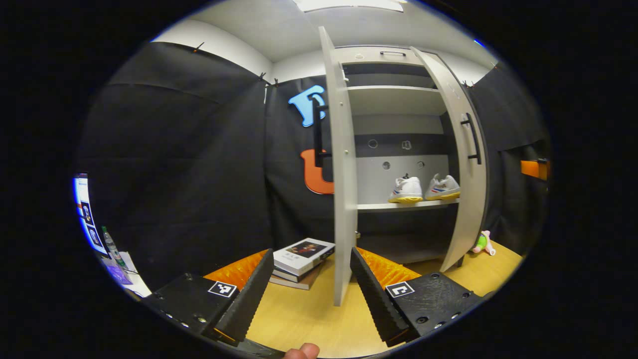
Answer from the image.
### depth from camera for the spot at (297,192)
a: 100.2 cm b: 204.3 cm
a

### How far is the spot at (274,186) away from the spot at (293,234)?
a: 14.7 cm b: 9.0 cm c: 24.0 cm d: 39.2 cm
d

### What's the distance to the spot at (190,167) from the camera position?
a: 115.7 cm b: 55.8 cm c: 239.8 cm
b

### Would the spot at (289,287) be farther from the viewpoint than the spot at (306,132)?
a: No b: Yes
a

